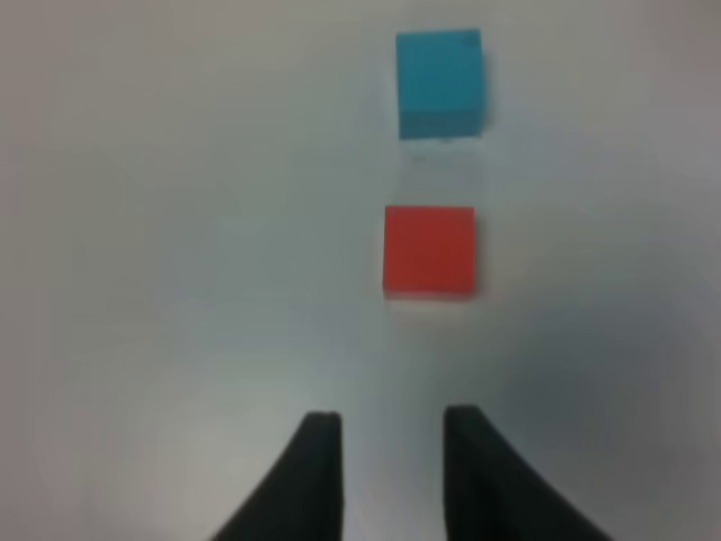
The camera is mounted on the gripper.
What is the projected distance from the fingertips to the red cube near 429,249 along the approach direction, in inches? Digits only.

7.4

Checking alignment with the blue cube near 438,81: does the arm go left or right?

right

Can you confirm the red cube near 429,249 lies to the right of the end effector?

Yes

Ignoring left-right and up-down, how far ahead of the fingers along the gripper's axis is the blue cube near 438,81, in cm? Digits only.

23.1

